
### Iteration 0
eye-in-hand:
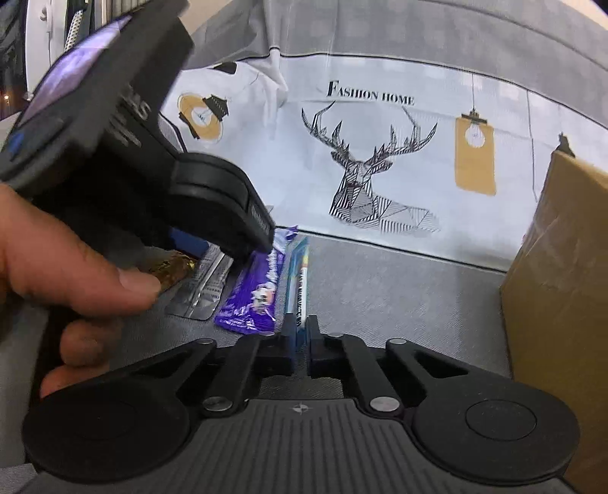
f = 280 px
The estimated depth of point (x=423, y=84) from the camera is 33 cm.
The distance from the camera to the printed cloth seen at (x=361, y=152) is 35 cm.
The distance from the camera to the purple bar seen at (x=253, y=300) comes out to 19 cm.
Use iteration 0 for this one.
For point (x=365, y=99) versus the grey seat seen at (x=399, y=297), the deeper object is point (x=365, y=99).
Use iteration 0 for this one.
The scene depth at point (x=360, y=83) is 35 cm.

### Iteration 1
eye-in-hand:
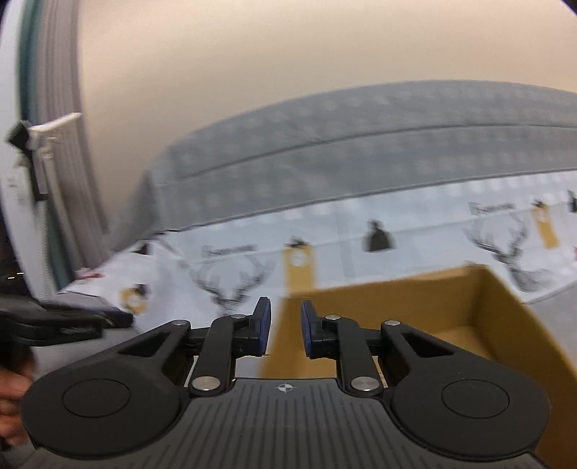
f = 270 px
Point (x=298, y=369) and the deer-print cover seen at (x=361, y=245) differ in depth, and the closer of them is point (x=298, y=369).
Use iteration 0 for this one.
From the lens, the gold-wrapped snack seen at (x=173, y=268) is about 22 cm away.
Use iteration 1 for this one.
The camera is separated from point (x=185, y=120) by 76 cm.
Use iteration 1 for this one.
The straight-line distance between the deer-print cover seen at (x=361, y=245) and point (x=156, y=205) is 51 cm.
